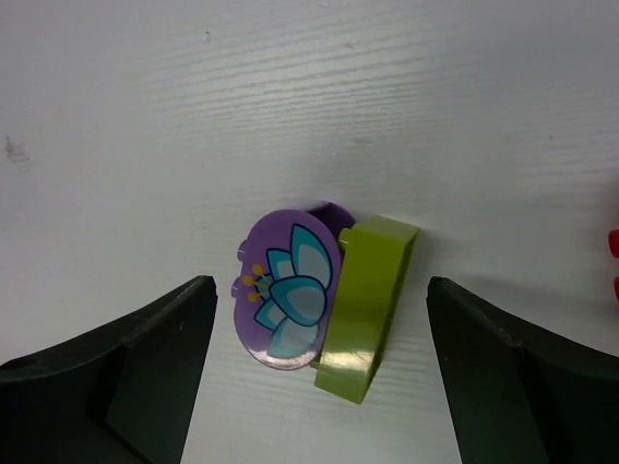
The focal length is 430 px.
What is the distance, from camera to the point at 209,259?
0.679 ft

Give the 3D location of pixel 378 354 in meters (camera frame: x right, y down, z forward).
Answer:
(0.026, 0.046, 0.161)

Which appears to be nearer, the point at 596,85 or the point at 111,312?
the point at 596,85

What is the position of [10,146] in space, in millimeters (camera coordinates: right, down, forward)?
(-170, -48, 245)

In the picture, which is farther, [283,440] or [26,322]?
[26,322]

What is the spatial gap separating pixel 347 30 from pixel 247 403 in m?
0.18

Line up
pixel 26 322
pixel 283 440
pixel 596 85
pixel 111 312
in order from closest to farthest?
pixel 596 85, pixel 283 440, pixel 111 312, pixel 26 322

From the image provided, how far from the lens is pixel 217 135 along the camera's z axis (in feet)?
0.64

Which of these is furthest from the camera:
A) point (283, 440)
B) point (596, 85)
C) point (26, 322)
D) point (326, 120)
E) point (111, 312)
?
point (26, 322)

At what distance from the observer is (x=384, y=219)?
0.553 ft

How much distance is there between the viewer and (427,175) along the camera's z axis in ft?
0.53

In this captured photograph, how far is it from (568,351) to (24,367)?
0.10 meters

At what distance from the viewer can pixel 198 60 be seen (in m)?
0.19

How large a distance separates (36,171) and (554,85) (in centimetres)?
25.5

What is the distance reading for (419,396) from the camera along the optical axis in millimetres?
179

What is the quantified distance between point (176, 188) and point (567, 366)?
0.18 m

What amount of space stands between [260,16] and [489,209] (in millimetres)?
120

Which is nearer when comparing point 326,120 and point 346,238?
point 346,238

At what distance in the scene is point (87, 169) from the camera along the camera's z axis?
0.741 feet

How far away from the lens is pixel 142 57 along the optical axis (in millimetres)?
202

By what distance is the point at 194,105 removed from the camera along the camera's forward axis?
195mm

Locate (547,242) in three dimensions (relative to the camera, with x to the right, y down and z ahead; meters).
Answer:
(0.085, 0.004, 0.151)

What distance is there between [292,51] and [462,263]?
108 mm
